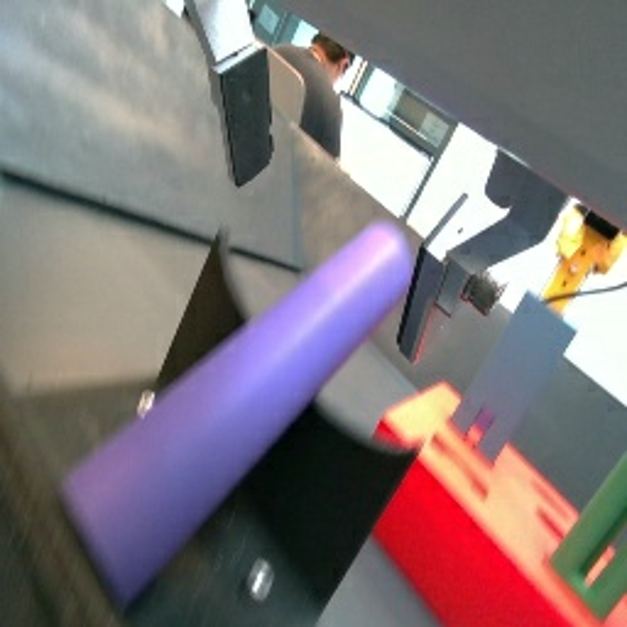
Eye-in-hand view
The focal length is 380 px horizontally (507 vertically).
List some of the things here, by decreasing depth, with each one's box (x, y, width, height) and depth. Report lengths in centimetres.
1. green plastic part: [551, 453, 76, 167]; 20.6 cm
2. red block with slots: [375, 385, 252, 242]; 20.3 cm
3. black curved holder: [157, 233, 259, 374]; 15.9 cm
4. purple cylinder: [61, 223, 353, 382]; 9.9 cm

